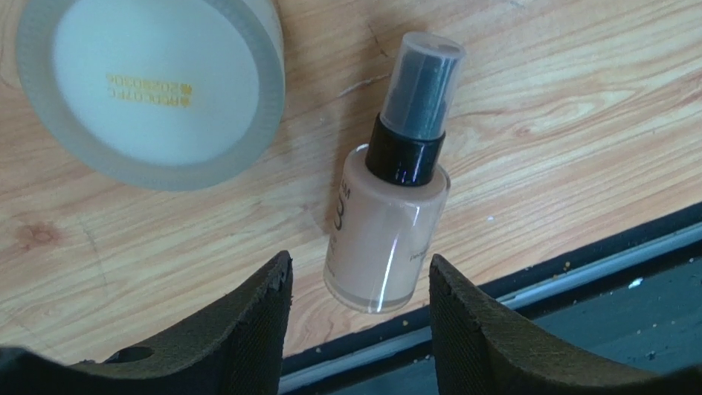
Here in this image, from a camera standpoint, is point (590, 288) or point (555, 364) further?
point (590, 288)

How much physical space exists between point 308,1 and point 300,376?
7.61 inches

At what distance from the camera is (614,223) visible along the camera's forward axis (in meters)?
0.21

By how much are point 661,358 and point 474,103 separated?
21.7cm

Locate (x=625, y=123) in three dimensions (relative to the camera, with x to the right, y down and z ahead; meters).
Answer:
(0.106, -0.029, 0.184)

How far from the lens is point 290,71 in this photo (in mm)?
157

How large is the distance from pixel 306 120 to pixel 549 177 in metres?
0.10

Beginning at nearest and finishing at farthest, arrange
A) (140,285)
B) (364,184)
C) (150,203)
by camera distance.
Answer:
(364,184) < (150,203) < (140,285)

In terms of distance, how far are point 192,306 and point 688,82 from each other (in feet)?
0.72

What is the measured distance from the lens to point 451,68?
5.29 inches

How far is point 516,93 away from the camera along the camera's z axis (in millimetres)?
171

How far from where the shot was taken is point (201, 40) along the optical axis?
0.337ft

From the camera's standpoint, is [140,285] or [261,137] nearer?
[261,137]

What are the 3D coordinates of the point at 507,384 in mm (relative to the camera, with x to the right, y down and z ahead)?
(22, 27, 68)

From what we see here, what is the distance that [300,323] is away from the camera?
23.0 cm

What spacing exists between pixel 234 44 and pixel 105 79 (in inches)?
1.16

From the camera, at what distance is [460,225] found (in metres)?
0.20

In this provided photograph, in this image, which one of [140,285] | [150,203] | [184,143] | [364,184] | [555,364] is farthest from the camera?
[140,285]

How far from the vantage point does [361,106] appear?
0.549 ft

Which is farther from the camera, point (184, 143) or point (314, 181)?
point (314, 181)

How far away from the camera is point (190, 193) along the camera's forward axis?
181mm

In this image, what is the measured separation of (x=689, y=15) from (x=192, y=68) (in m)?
0.16

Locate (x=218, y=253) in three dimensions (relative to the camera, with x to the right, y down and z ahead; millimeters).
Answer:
(-54, 23, 199)
